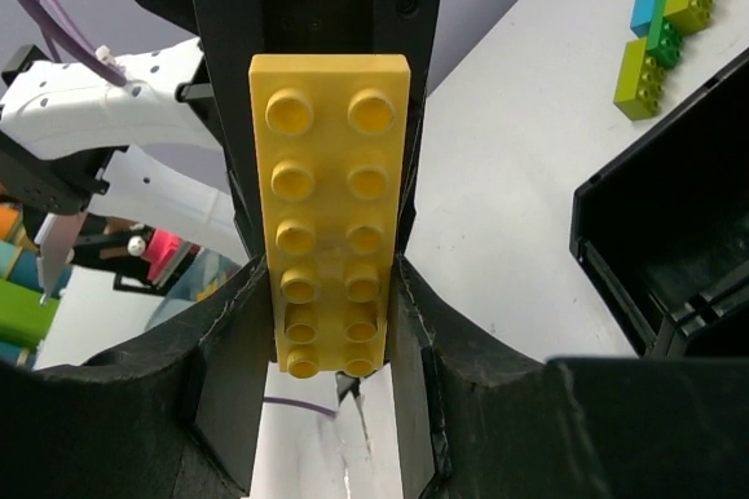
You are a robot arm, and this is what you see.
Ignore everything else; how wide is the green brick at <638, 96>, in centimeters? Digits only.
3.6
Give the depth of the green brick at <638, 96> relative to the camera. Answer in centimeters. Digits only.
41.4
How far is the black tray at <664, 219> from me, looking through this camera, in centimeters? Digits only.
37.0
